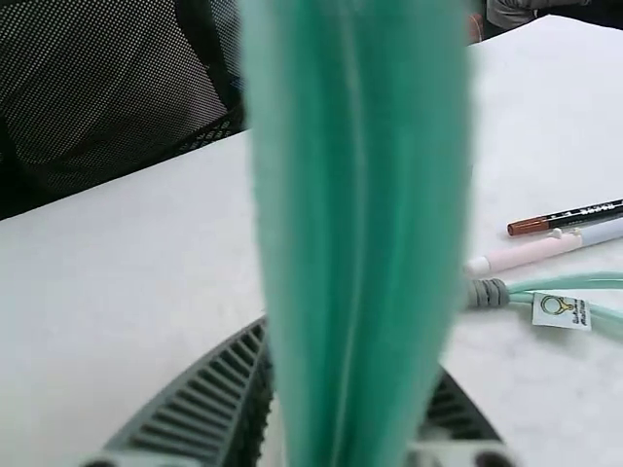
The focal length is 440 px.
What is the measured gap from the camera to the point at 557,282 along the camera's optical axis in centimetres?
26.9

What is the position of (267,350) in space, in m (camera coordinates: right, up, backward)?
(-0.012, -0.029, -0.111)

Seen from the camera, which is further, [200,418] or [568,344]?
[568,344]

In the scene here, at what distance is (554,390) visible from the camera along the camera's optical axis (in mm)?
225

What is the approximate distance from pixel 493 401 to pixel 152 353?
0.666ft

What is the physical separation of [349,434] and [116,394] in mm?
218

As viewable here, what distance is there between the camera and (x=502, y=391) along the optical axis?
0.750 feet

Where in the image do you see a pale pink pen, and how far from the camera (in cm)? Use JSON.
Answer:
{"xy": [531, 252], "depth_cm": 28.5}

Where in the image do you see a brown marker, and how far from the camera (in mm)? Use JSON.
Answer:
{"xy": [565, 220], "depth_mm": 303}

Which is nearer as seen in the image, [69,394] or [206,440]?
[206,440]

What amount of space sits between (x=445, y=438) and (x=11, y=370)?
0.321 m

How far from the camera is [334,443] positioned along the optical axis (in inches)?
3.76

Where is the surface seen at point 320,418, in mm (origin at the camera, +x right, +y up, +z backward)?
(2, -40, -97)

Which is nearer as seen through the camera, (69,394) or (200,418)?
(200,418)

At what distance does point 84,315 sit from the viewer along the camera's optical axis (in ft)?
1.063

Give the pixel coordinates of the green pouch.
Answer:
(355, 244)

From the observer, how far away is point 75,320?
32.2 cm

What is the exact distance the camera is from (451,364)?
24.2 centimetres

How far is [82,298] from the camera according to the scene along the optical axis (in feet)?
1.113

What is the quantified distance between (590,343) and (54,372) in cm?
32.4
